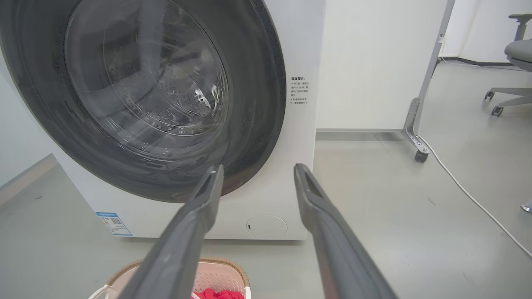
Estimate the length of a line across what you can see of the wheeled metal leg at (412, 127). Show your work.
Actual size ≈ 26.7 cm
Endpoints: (409, 109), (420, 161)
Apparent size = √((420 − 409)² + (161 − 109)²) = 53 px
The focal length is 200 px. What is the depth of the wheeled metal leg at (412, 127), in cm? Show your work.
Distance from the camera = focal length × actual size / apparent size = 200 × 26.7 / 53 = 100.8 cm
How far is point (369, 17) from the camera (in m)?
0.78
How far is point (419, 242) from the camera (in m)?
0.61
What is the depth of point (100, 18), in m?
0.33
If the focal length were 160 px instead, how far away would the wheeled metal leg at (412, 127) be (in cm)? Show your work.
Distance from the camera = focal length × actual size / apparent size = 160 × 26.7 / 53 = 80.6 cm
